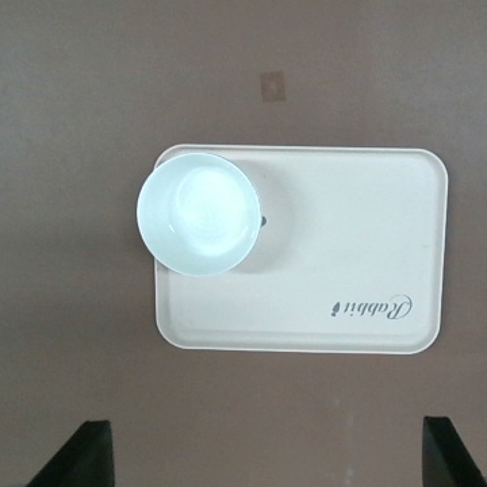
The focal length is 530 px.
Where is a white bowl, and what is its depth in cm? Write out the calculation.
Position in the image: (198, 204)
Edges: (137, 214), (260, 214)
Apparent size = 260 − 137 = 123 px
Physical size ≈ 11.9 cm
Distance = focal length × physical size / apparent size = 530 × 11.9 / 123 = 51.3 cm
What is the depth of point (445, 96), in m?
0.540
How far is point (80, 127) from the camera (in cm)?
55.2
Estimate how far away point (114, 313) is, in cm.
57.7
